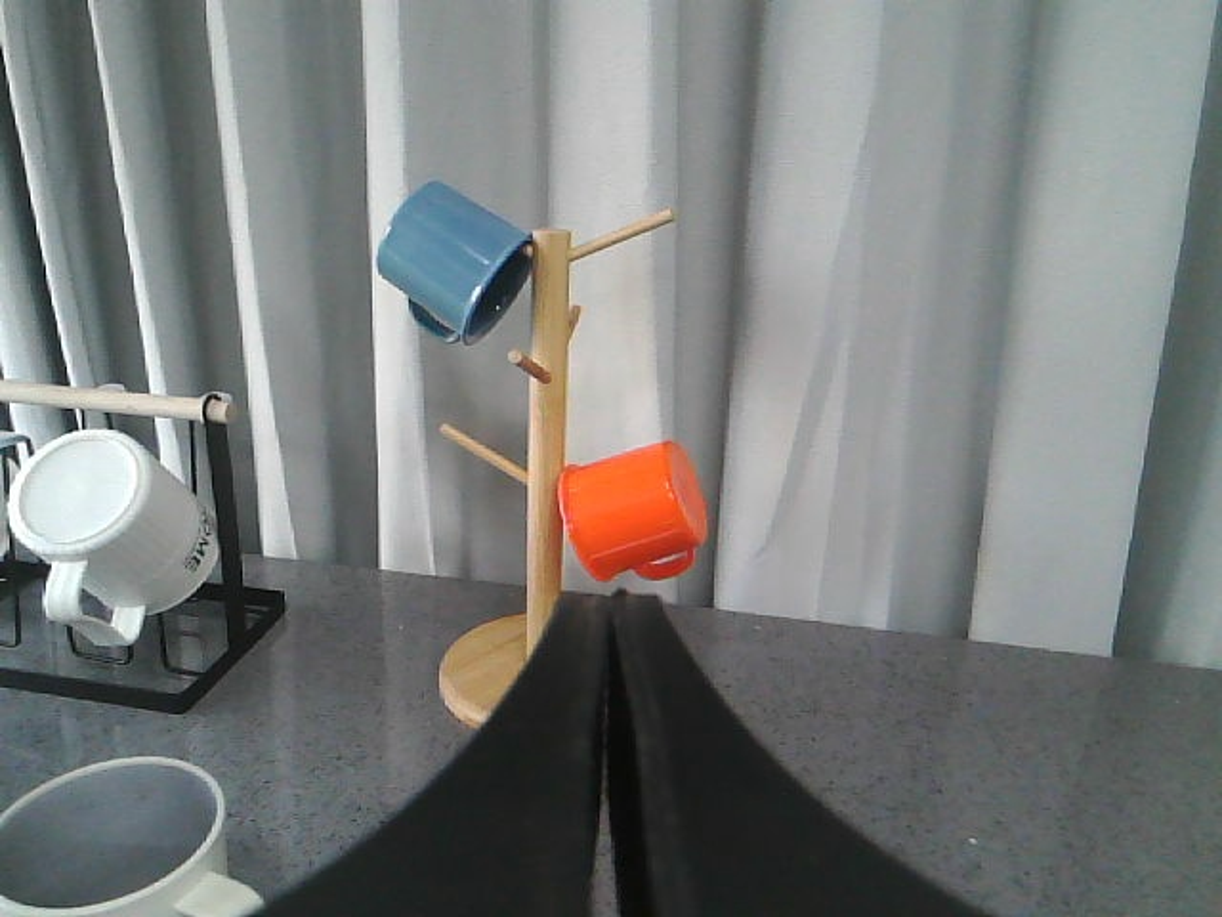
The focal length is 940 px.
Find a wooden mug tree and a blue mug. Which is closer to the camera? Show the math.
Wooden mug tree: pixel (489, 654), depth ~ 62.5 cm
Blue mug: pixel (461, 262), depth ~ 51.8 cm
Depths: 51.8 < 62.5
Closer to the camera: blue mug
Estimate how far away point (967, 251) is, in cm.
61.4
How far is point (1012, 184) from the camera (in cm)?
59.6
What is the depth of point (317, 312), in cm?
73.1
